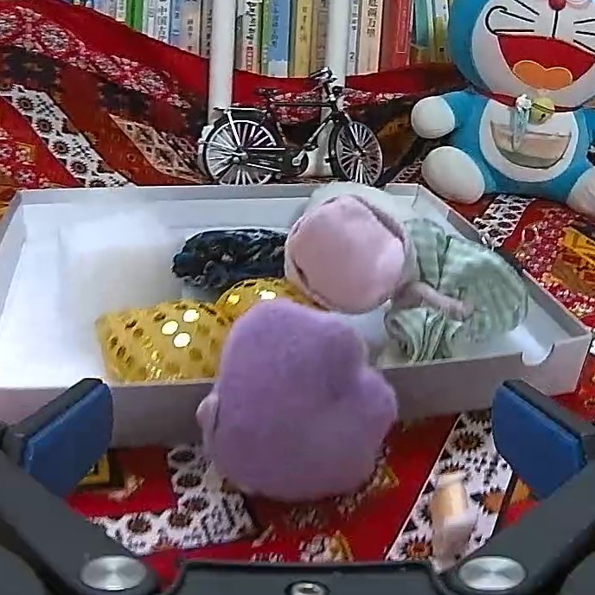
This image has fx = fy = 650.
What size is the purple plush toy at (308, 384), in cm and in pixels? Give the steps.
Real span: about 7.3 cm
Opposite edges: (264, 496), (336, 316)
Span in pixels = sqrt((336 - 264)^2 + (496 - 316)^2) = 194 px
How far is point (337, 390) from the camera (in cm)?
22.9
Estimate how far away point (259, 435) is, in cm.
21.9
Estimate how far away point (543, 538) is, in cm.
6.5
